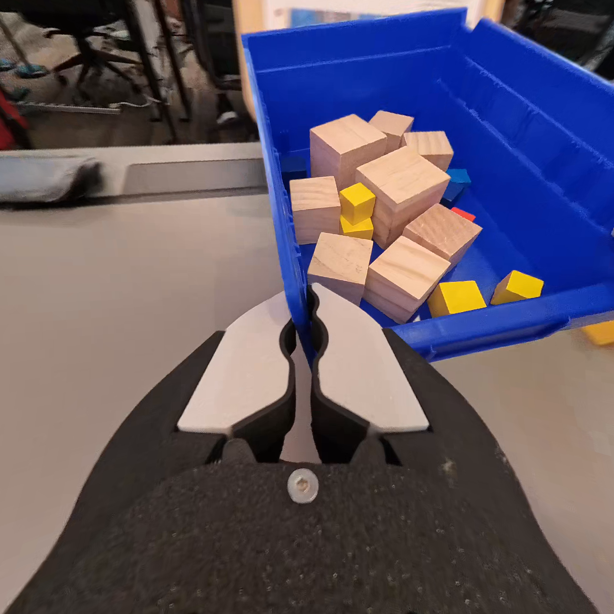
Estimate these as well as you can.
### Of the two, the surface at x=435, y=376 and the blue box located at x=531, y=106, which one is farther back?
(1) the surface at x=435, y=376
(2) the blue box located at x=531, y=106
2

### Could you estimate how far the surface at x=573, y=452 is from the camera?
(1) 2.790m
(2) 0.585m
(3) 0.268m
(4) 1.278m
3

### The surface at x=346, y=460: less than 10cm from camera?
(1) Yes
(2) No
2

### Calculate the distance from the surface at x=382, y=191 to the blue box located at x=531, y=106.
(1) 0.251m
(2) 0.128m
2

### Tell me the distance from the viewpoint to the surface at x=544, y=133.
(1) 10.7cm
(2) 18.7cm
2

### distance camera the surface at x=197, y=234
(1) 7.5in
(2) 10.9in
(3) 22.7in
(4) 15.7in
4

